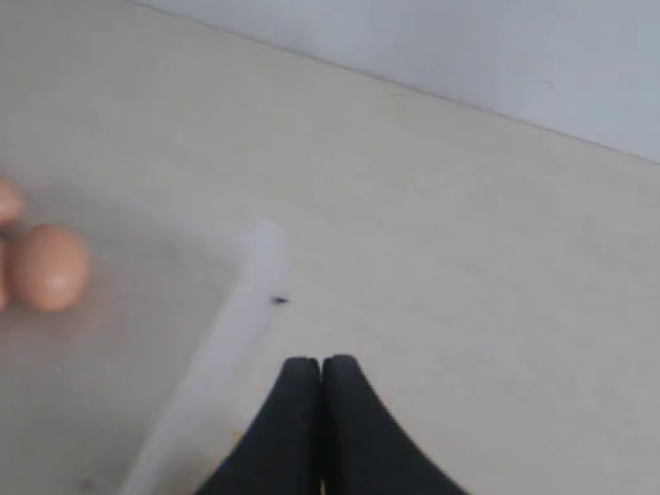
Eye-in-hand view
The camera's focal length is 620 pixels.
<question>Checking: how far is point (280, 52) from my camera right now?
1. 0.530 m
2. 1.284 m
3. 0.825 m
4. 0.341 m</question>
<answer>1. 0.530 m</answer>
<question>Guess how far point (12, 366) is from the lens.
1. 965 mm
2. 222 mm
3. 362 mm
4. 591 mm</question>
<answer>3. 362 mm</answer>
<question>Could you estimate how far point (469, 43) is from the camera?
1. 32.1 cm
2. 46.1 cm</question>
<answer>2. 46.1 cm</answer>
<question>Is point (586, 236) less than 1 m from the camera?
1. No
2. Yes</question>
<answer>2. Yes</answer>
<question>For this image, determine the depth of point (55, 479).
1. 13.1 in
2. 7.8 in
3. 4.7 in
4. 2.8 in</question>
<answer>1. 13.1 in</answer>
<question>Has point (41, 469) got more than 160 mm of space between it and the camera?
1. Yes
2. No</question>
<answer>1. Yes</answer>
